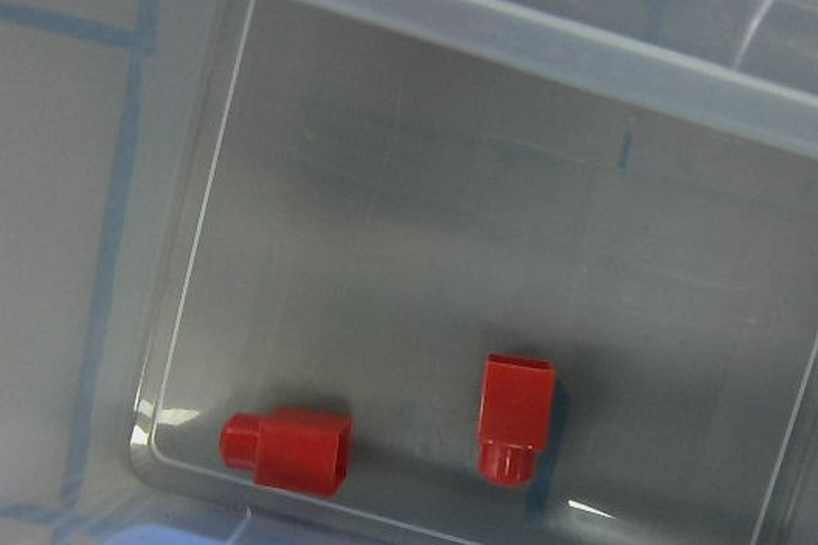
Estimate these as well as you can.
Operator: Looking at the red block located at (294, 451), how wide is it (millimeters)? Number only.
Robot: 37
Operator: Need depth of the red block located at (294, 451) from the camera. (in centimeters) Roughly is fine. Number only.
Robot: 33
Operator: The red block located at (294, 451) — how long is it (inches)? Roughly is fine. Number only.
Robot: 2
